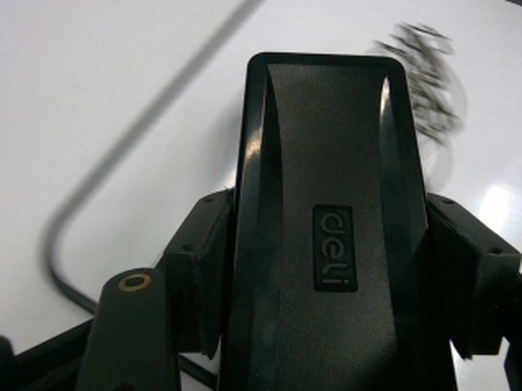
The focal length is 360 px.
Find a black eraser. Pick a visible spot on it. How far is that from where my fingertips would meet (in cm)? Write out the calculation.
Where the fingertips would meet: pixel (323, 218), depth ≈ 11.4 cm
Black eraser: pixel (326, 236), depth ≈ 7.7 cm
Forward = object depth − fingertip depth = 7.7 − 11.4 = -3.7 cm
Right of the fingertips ≈ -0.2 cm
Down from the fingertips ≈ 0.2 cm
Distance = √(forward² + right² + down²) = √((-3.7)² + (-0.2)² + 0.2²) = 3.7 cm
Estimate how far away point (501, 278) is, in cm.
6.3
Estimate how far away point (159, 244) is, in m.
0.116
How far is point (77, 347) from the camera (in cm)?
6.0
